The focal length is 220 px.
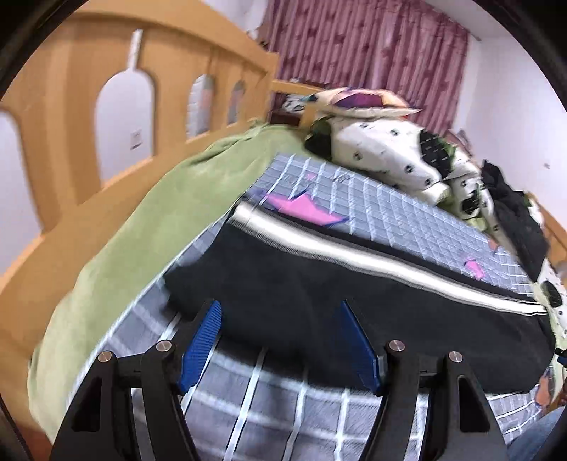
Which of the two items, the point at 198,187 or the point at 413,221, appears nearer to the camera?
the point at 198,187

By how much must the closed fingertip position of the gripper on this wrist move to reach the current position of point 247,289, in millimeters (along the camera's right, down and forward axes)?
(-31, 8, 77)

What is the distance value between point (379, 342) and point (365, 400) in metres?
0.136

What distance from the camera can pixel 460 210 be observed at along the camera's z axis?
614 mm

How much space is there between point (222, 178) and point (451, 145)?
78.2cm

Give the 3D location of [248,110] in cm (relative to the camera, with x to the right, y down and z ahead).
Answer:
(-13.1, -56.4, 77.2)

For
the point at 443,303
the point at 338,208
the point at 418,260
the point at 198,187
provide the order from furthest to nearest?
the point at 338,208, the point at 198,187, the point at 418,260, the point at 443,303

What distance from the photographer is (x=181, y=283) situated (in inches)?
7.58

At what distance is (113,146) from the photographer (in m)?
0.224

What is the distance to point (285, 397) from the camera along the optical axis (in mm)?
148

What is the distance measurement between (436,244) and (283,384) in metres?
0.478

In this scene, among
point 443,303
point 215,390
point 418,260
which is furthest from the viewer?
point 418,260

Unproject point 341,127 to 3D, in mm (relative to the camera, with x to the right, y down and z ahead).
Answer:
(202, -390, 618)

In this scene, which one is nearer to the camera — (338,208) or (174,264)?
(174,264)

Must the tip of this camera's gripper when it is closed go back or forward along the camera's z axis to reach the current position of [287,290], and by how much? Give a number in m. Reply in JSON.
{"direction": "forward", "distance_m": 0.086}

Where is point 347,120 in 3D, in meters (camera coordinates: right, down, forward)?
(0.224, -0.415, 0.612)

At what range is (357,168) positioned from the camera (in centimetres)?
65.8

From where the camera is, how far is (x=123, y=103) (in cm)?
20.3

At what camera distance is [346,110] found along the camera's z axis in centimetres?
56.7

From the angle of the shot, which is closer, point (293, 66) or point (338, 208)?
point (338, 208)

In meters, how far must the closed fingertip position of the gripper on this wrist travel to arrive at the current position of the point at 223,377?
0.086

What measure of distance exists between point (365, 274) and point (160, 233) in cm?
27.6

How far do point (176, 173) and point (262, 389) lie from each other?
397 millimetres

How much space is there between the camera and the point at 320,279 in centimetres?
25.1

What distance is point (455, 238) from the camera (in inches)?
18.91

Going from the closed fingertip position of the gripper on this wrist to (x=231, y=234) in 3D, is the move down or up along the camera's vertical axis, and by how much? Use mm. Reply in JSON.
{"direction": "up", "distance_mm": 49}

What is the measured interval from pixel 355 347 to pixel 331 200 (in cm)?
40.7
